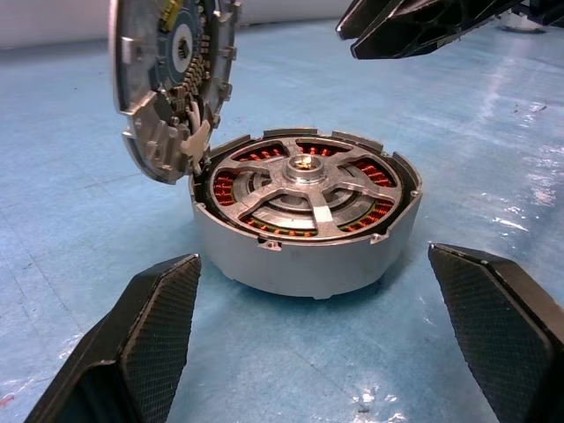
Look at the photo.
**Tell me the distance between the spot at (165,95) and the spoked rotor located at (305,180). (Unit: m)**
0.060 meters

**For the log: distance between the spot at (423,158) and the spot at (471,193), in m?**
0.043 meters

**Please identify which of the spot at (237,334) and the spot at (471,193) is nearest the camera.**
the spot at (237,334)

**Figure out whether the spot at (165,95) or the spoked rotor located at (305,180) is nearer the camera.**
the spot at (165,95)

